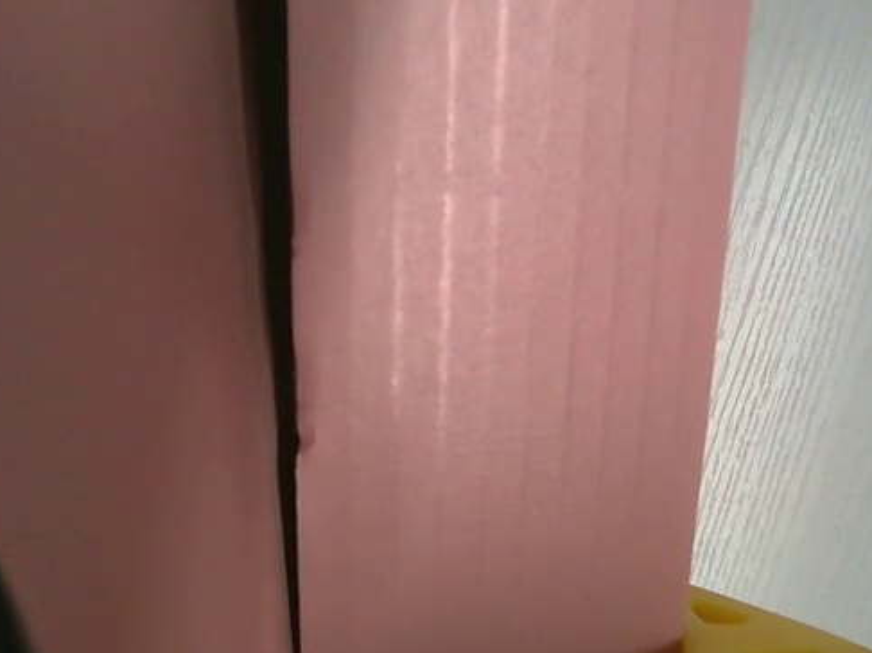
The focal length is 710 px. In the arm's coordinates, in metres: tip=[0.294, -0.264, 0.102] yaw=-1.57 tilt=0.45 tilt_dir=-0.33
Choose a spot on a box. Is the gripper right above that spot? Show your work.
Box: at (490, 375)
Spot straight below the gripper: (497, 617)
Gap right in the picture ≈ -0.006 m
Gap up in the picture ≈ 0.034 m
Picture right, in the arm's axes = (cos(yaw), sin(yaw)) = (cos(-1.57), sin(-1.57)) = (0.001, -1.000)
Picture up, in the arm's axes = (-sin(yaw), cos(yaw)) = (1.000, 0.001)
Move = gap right * picture right + gap up * picture up = -0.006 * (0.001, -1.000) + 0.034 * (1.000, 0.001) = (0.034, 0.006) m
Goal = tip + move = (0.294, -0.264) + (0.034, 0.006) = (0.328, -0.258) m
Distance to move = sqrt(0.034^2 + 0.006^2) = 0.035 m
Lined up (within 0.02 m)? 0.035 >= 0.02, so no
